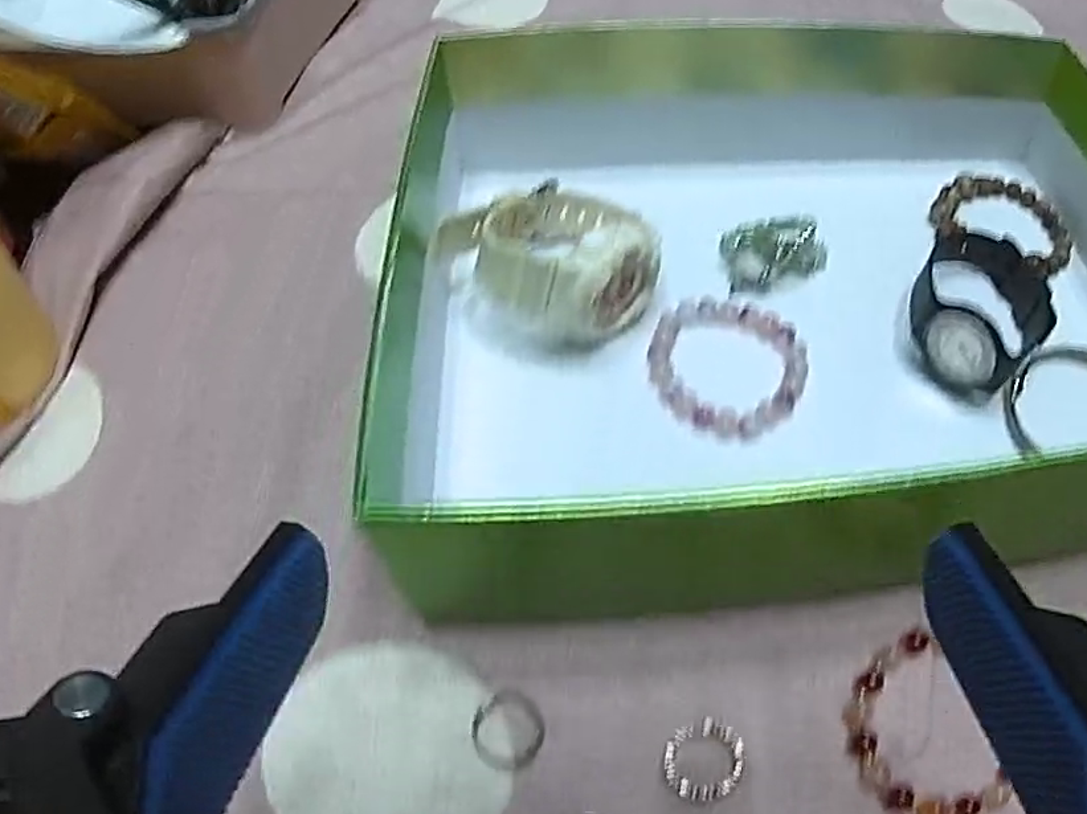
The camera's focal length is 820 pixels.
Pushing the black watch at (964, 354) over toward the cream watch at (567, 264): left or right, camera view?
left
If the black watch at (964, 354) were exchanged with the cream watch at (567, 264), would the black watch at (964, 354) have to travel leftward in the camera's view?
yes
